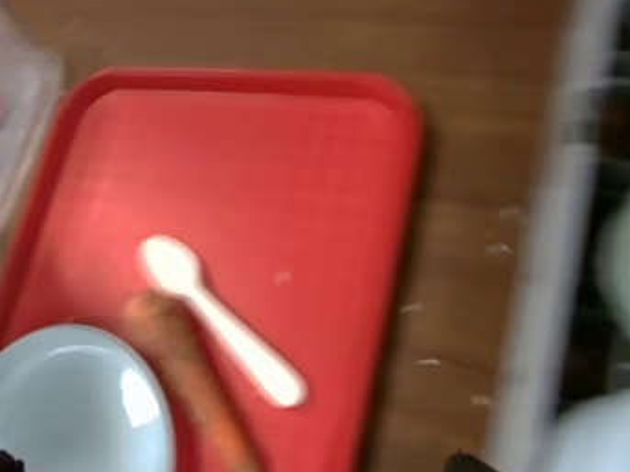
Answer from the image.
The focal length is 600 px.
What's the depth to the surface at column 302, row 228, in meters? It's about 0.414 meters away.
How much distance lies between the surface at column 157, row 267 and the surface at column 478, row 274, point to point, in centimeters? I'd say 21.6 centimeters.
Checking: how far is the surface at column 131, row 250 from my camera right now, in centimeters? About 43.9 centimeters.
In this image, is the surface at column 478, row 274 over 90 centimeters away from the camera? No.
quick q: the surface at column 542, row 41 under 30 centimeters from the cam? No.
